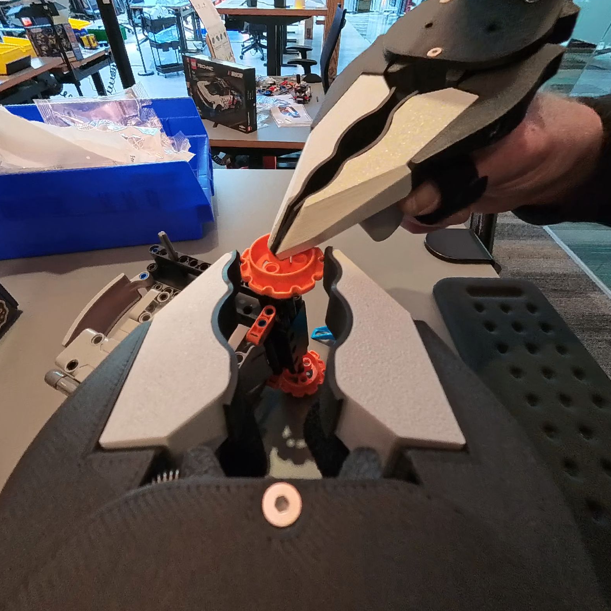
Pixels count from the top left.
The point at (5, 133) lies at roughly 23.6 cm from the camera.
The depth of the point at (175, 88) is 381.1 cm.
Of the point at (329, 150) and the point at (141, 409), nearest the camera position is the point at (141, 409).
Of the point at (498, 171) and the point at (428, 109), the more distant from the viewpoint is the point at (498, 171).
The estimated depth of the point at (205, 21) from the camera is 147.0 cm.
